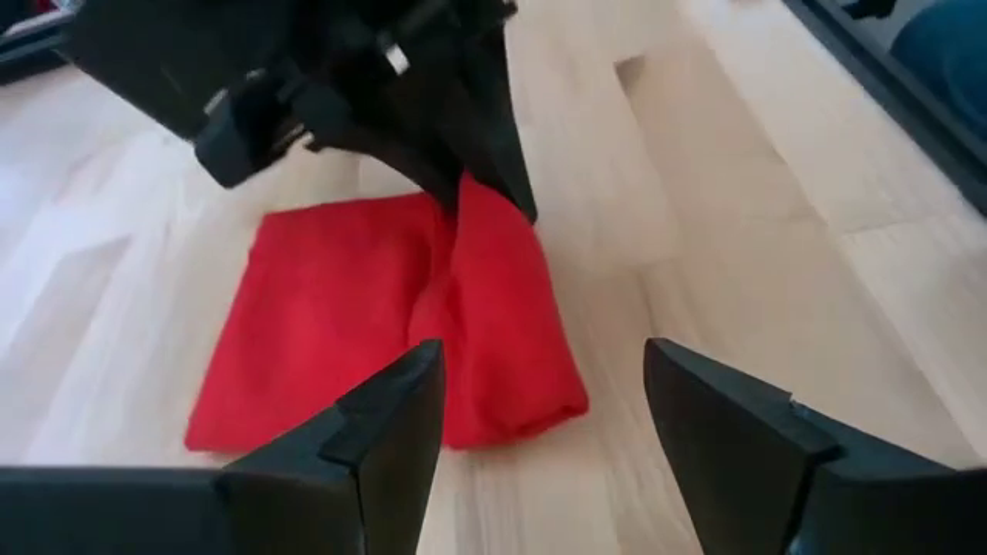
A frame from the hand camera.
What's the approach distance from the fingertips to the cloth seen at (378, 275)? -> ~4 inches
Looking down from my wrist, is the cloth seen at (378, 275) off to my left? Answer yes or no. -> Yes
